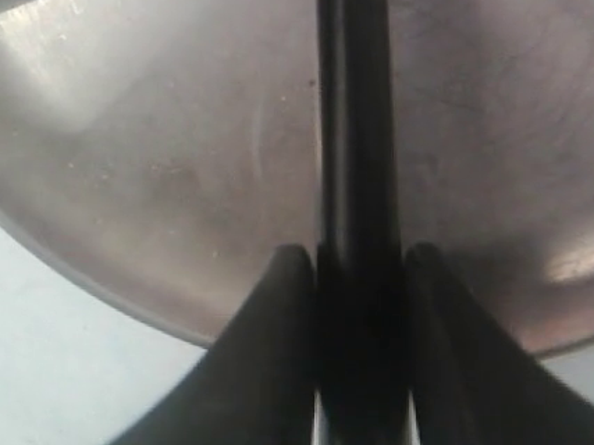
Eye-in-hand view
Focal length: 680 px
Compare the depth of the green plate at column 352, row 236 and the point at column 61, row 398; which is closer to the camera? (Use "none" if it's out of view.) none
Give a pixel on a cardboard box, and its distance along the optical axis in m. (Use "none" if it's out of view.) none
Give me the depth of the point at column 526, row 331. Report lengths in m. 0.160 metres.
